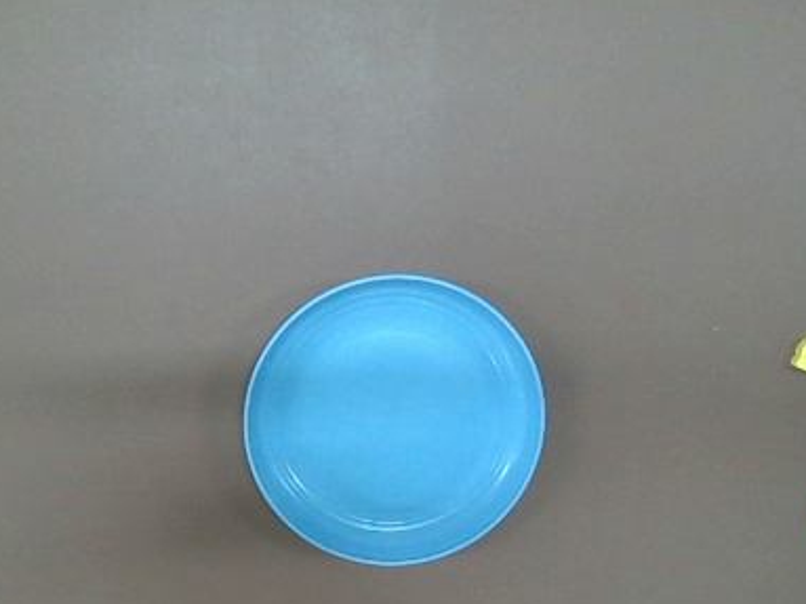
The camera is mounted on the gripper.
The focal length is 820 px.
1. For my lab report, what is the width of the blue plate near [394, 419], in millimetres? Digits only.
198
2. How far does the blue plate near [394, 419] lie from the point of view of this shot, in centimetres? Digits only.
55.5
